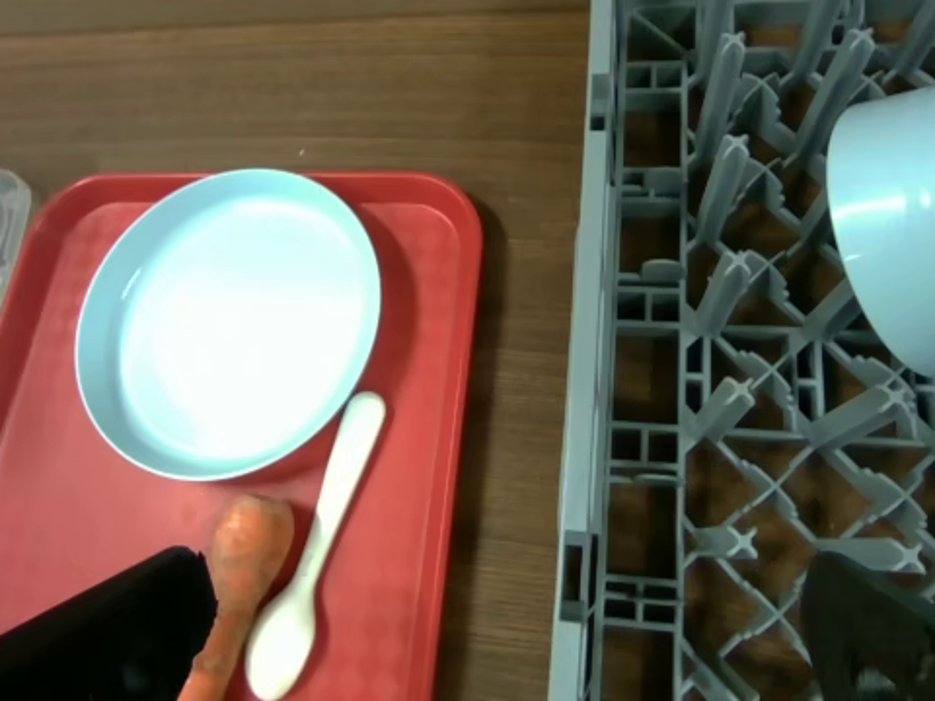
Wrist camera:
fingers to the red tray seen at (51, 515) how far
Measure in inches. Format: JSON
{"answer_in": 14.5}

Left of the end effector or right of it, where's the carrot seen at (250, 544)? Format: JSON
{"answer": "left"}

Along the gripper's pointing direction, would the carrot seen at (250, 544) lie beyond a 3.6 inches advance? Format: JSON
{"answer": true}

